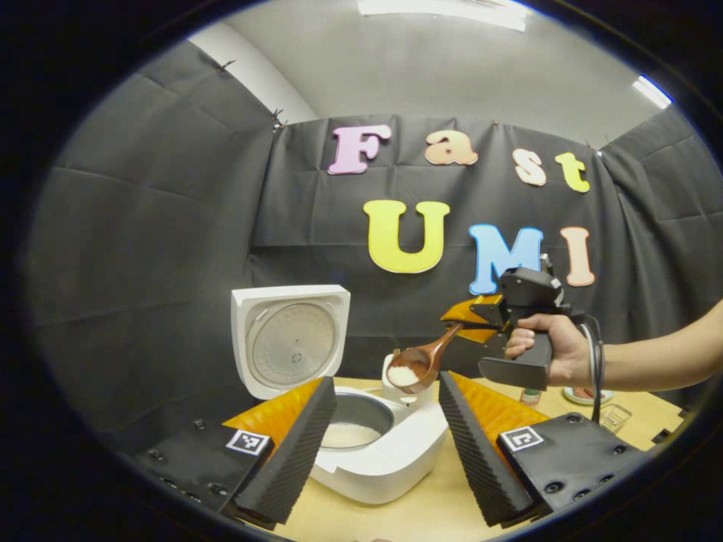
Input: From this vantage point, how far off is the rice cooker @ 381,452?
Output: The range from the camera to the rice cooker @ 381,452 is 25.4cm.
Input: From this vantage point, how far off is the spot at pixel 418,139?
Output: The range from the camera to the spot at pixel 418,139 is 97.8cm.
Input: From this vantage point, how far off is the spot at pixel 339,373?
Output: The range from the camera to the spot at pixel 339,373 is 94.8cm.
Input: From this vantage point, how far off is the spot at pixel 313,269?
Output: The range from the camera to the spot at pixel 313,269 is 97.5cm.
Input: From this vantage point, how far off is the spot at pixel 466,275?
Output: The range from the camera to the spot at pixel 466,275 is 90.2cm.
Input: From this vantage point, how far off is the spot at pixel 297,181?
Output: The range from the camera to the spot at pixel 297,181 is 103.3cm.
